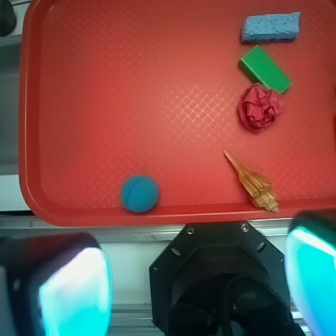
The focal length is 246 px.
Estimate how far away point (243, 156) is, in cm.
28.5
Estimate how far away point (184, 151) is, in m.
0.285
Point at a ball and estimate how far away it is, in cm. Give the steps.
Pixel: (140, 193)
Edge pixels: (120, 194), (159, 194)
Size in pixels = 159 - 120 = 39 px
True size: about 4.0 cm
Distance = focal length * true size / size in pixels = 246 * 4.0 / 39 = 25.2 cm
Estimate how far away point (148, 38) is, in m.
0.291
